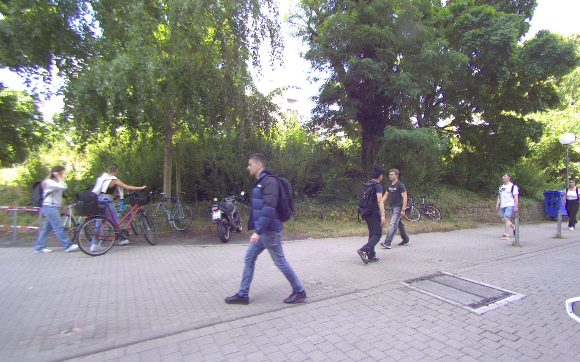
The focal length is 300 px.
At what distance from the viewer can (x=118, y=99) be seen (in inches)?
233

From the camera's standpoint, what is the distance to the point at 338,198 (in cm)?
1105

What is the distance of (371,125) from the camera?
11.9 m

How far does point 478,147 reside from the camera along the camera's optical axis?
616 inches

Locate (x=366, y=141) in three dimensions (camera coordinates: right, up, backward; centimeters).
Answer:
(305, 163, -1219)

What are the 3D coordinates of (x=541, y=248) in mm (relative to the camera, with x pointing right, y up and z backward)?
(6052, -1518, -7212)

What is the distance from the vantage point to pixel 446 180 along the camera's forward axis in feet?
46.6

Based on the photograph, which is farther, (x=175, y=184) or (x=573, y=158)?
(x=573, y=158)

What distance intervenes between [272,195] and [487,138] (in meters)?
14.3

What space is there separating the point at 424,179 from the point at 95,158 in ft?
43.3

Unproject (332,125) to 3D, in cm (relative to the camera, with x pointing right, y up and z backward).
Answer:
(176, 243, -1305)

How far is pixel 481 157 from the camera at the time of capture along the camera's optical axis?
1438 centimetres

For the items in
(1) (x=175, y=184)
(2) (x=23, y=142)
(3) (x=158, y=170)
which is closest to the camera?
(1) (x=175, y=184)

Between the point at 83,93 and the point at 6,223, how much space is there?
4.42m

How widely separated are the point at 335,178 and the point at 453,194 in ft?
20.0

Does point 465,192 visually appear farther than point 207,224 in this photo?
Yes

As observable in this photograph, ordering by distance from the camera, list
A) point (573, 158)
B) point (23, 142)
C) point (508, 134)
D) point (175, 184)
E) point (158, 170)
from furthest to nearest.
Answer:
point (573, 158) → point (23, 142) → point (508, 134) → point (158, 170) → point (175, 184)

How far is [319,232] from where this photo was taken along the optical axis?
27.2 feet

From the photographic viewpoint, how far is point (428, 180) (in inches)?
527

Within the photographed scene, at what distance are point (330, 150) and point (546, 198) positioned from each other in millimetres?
10646

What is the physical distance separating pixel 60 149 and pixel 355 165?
42.8 feet

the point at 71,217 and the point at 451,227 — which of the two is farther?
the point at 451,227

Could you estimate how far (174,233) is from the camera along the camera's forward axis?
774 cm
